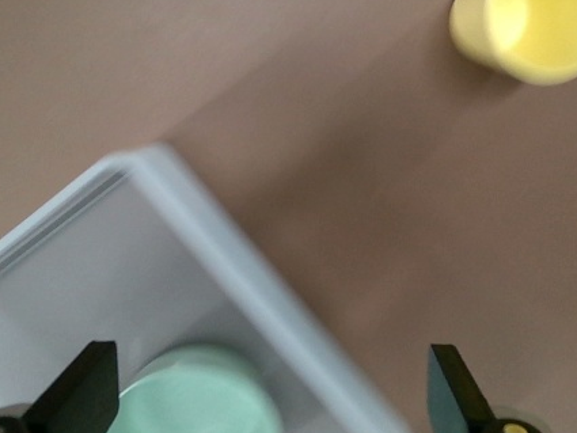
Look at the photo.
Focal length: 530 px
(1) would 33 cm of forward travel leave the gripper short of the bowl seen at x=193, y=422
Solution: no
(2) Should the TCP slide left or right to align with the bowl seen at x=193, y=422?
Solution: left
(3) In the wrist image, what vertical offset does the bowl seen at x=193, y=422 have from the end effector's pointing axis? Report lengths in cm. Count down as positive.
Solution: 15.3
